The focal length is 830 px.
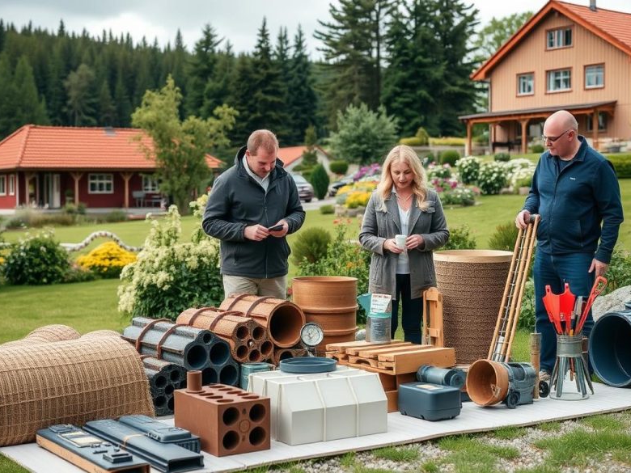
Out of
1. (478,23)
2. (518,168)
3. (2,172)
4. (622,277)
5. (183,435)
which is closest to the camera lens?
(183,435)

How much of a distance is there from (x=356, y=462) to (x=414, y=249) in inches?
82.2

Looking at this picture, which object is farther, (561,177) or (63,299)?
(63,299)

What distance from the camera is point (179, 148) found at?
35.9 meters

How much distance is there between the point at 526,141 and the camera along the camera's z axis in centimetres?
3680

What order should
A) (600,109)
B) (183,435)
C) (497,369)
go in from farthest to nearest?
(600,109), (497,369), (183,435)

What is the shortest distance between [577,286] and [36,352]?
3.76 metres

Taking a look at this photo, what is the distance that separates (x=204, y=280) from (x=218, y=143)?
95.7 feet

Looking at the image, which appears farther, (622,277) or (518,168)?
(518,168)

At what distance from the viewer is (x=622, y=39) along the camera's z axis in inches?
1358

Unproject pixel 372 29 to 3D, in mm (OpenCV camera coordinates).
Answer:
(4042, -14665, 58688)

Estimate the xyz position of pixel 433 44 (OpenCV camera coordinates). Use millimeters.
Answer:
(7981, -13054, 56071)

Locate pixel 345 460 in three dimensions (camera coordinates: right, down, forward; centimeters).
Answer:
(17, 123, 456)

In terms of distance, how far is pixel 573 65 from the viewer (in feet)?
122

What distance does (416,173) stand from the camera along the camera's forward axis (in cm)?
629

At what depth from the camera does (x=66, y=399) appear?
16.9 ft

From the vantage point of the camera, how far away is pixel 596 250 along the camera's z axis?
20.2 ft

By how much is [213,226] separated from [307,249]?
657cm

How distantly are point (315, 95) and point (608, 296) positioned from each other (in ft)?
215

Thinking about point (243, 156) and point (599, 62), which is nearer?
point (243, 156)

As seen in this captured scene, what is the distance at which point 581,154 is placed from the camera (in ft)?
19.7

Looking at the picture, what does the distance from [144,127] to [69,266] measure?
20.4 m

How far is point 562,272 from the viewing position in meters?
6.11
